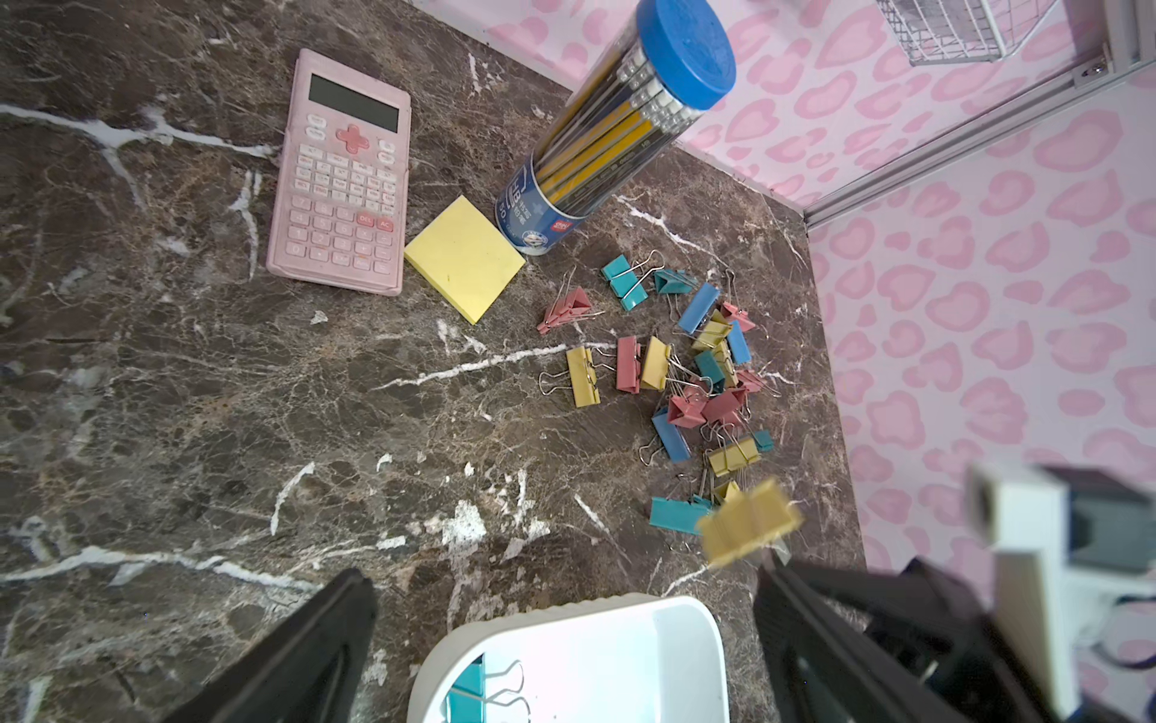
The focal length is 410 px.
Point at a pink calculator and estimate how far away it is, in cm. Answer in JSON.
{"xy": [339, 209], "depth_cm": 28.2}
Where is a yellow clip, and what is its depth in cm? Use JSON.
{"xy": [580, 363], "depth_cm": 37.3}
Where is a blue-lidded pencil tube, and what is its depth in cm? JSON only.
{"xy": [664, 71], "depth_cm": 21.5}
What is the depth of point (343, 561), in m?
0.26
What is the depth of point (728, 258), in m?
0.57
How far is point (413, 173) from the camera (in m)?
0.34
